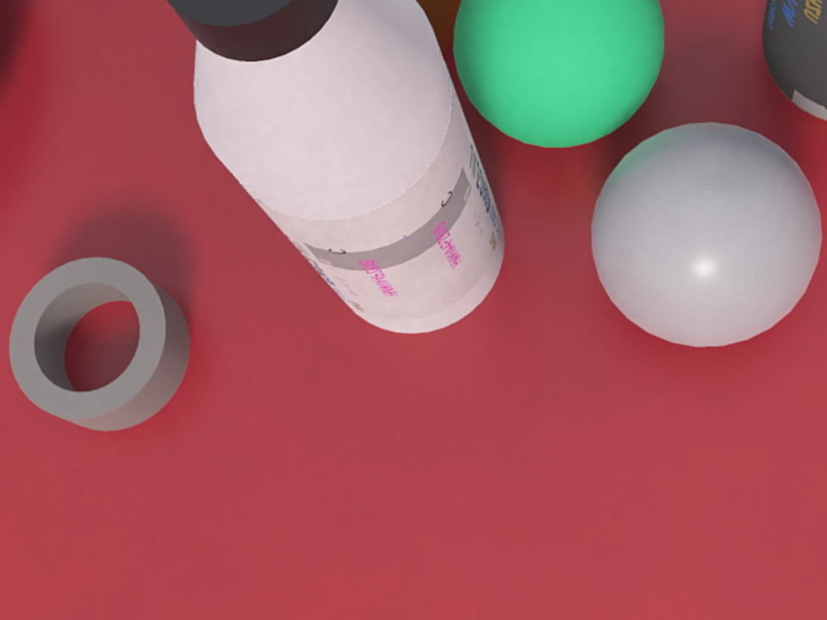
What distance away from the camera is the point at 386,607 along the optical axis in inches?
13.22

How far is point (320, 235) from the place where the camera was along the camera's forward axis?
0.899ft

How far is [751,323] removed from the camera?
30.2cm

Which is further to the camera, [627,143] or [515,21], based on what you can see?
[627,143]

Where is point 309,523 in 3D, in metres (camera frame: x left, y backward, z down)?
(0.029, -0.346, 0.059)

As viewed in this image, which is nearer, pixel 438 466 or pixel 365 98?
pixel 365 98

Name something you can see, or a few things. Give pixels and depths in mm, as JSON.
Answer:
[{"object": "ball", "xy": [706, 234], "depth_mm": 290}]

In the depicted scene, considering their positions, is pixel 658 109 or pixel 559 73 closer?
pixel 559 73

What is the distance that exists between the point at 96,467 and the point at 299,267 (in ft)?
0.271

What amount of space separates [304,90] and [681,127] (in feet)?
0.396

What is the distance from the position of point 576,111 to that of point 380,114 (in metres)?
0.096

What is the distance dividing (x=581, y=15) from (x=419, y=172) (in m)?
0.078

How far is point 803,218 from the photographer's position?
0.296m

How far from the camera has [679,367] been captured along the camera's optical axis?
33.8cm

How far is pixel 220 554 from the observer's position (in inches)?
13.71

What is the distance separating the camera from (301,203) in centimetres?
25.5

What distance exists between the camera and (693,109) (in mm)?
357

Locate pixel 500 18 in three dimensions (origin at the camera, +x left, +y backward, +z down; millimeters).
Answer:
(-22, -317, -74)
